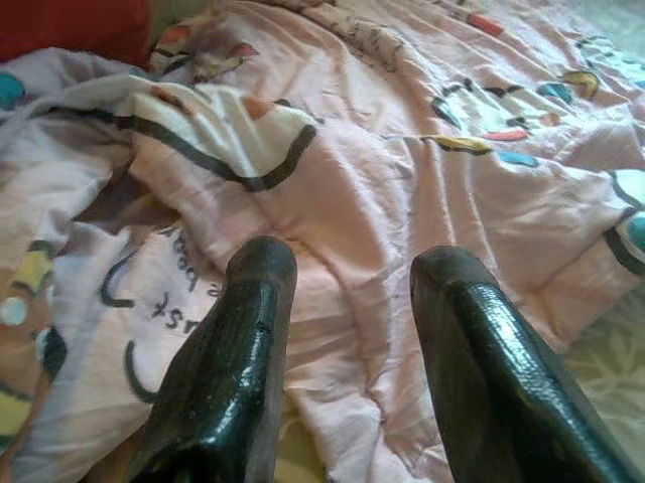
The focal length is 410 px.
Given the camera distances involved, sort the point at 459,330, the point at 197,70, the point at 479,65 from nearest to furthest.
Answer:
the point at 459,330 < the point at 197,70 < the point at 479,65

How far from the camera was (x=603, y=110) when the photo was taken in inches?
21.72

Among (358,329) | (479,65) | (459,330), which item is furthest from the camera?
(479,65)

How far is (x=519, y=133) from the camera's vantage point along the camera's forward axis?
415mm

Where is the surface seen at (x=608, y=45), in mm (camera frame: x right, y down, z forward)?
(534, -364, 748)

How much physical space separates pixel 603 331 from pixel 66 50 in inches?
21.94

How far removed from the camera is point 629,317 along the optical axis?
1.050 ft

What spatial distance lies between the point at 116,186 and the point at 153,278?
0.214 ft

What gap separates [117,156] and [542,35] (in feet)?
2.59

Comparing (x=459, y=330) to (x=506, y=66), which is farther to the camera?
(x=506, y=66)

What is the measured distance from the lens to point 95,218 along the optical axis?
0.714 feet

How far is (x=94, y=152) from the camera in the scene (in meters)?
0.24

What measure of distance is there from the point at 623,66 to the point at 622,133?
0.37m

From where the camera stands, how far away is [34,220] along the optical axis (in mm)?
168

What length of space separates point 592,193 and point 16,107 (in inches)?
18.10

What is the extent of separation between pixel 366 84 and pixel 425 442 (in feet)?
1.35

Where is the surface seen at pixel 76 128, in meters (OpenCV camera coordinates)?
(-0.147, -0.067, 0.241)

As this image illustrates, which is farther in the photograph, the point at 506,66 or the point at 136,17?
the point at 506,66

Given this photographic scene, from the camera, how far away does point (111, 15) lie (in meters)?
0.47

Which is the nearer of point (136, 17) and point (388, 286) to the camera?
point (388, 286)

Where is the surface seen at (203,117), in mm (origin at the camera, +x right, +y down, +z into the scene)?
(-76, -79, 258)

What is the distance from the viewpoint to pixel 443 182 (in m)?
0.32

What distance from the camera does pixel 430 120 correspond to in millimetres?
455
